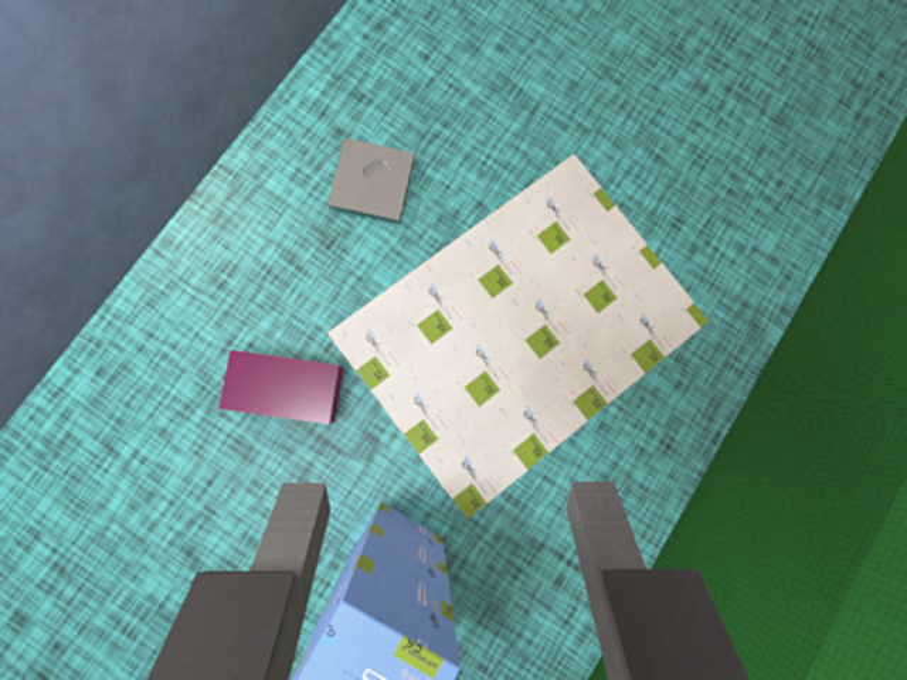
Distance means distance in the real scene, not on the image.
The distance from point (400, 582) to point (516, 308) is 0.26 m.
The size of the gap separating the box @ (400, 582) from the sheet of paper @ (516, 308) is 0.03 m.
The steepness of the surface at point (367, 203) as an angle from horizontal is 0 degrees.
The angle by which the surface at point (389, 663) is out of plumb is 90 degrees.
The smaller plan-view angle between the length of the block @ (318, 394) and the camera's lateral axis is 8 degrees.
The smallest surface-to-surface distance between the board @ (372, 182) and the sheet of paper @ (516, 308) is 0.04 m.
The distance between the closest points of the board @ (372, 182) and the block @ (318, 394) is 0.14 m.
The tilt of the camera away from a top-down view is 8 degrees.
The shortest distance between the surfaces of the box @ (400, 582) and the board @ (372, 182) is 0.26 m.
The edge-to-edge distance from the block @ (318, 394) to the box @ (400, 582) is 0.08 m.
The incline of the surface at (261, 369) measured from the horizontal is 0 degrees.
